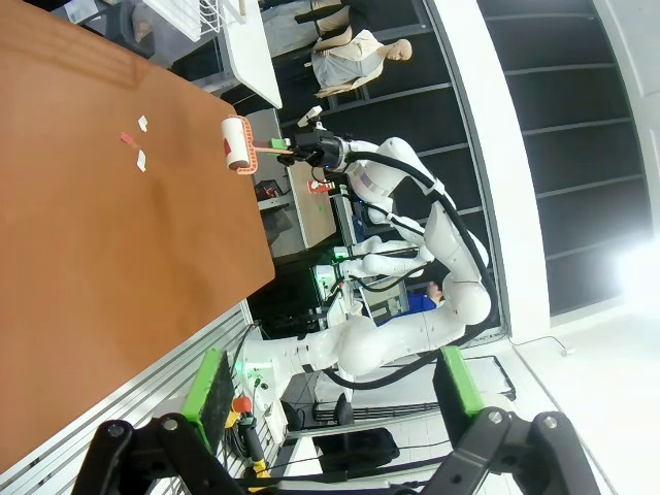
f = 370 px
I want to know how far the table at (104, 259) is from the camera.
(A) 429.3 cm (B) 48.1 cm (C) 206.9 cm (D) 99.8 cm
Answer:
B
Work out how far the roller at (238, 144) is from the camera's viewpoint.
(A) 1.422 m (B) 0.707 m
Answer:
B
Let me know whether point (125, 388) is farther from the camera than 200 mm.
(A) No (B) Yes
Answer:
B
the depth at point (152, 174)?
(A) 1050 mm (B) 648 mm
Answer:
B
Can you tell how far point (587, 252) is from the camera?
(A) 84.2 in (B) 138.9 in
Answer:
B
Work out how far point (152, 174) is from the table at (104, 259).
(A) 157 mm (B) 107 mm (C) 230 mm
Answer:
C
